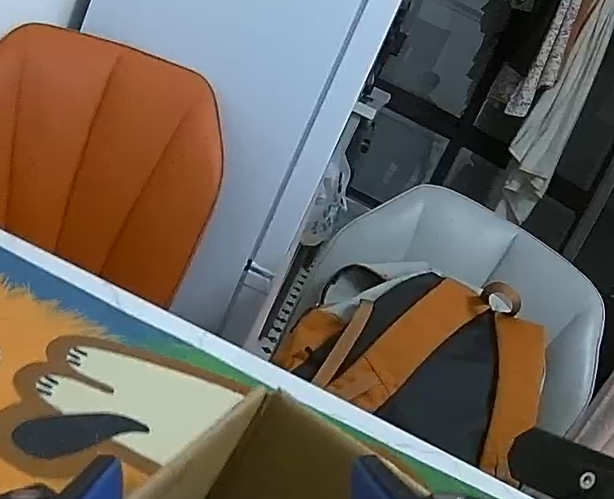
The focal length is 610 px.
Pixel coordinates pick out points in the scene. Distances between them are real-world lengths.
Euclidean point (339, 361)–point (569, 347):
362 mm.
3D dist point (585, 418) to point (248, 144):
1273 mm.
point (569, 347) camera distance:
857 mm.
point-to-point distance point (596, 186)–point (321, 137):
2569 mm.
